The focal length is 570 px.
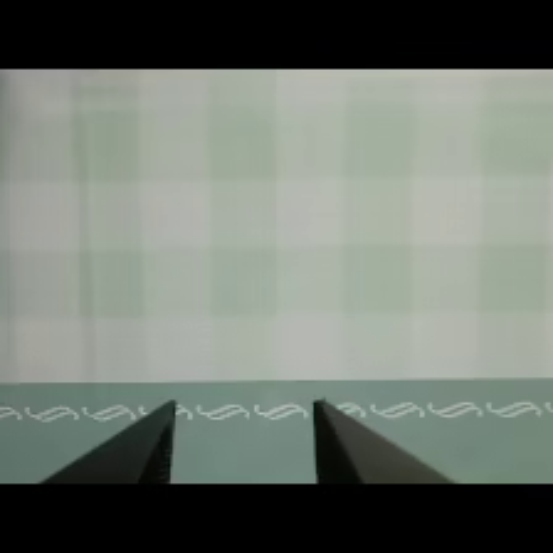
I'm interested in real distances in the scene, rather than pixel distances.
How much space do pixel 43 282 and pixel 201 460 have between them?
15.0 cm

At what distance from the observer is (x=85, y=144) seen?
0.343m

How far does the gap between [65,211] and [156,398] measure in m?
0.130

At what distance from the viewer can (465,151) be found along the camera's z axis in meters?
0.342

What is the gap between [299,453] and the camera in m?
0.360

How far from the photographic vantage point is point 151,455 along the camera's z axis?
0.156 meters

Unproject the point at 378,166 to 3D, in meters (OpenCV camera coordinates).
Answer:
(0.084, -0.086, 0.344)

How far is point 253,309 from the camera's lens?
0.354 meters

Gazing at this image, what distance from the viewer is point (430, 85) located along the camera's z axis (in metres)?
0.338

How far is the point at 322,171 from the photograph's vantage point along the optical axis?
0.345 meters

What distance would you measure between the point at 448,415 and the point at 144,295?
0.205 meters

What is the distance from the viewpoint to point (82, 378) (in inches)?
14.14

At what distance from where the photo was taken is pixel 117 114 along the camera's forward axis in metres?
0.341

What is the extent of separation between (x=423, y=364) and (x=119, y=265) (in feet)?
0.656

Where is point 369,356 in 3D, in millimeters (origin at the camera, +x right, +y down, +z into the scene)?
(81, 31, 356)

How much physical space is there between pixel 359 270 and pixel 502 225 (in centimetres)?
9.1

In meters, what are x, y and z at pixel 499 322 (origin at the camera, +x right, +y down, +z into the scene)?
(0.162, 0.009, 0.353)

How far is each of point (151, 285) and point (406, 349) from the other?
164mm
